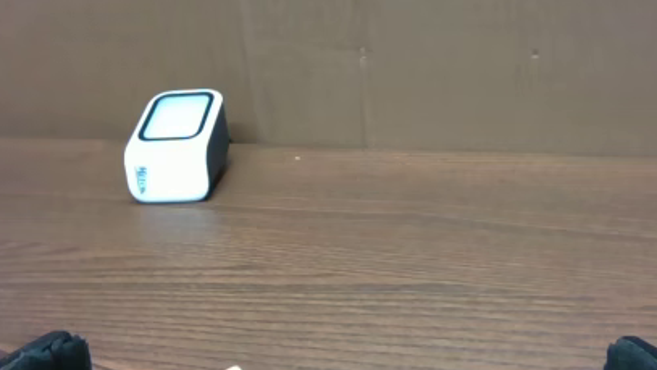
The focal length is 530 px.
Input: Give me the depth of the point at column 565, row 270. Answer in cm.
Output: 40.1
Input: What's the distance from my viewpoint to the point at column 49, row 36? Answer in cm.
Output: 74.8
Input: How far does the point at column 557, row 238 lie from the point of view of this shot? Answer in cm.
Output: 44.2
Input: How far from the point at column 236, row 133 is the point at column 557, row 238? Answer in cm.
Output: 43.8
